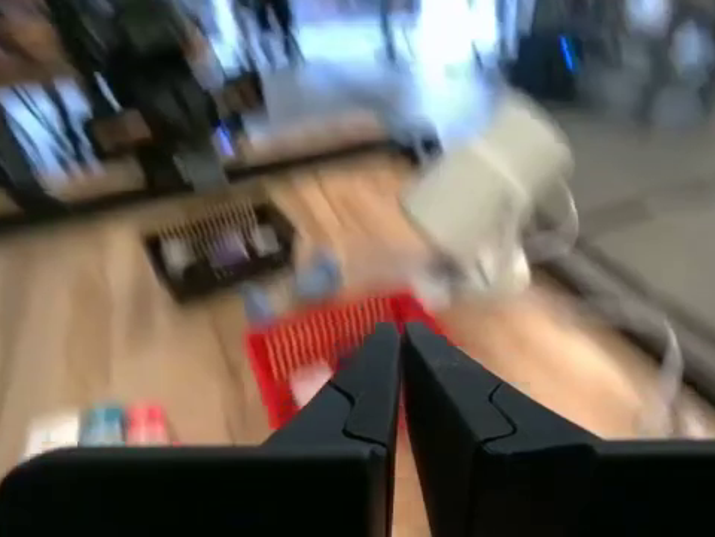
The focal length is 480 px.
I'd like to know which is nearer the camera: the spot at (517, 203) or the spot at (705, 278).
the spot at (517, 203)

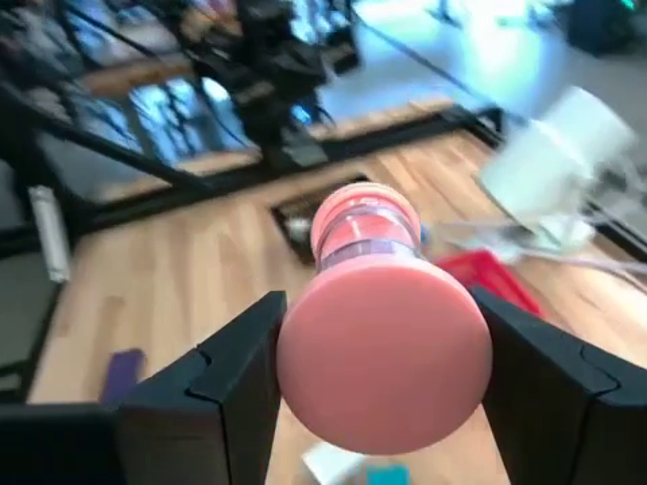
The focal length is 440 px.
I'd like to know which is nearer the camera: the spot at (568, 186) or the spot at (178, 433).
the spot at (178, 433)

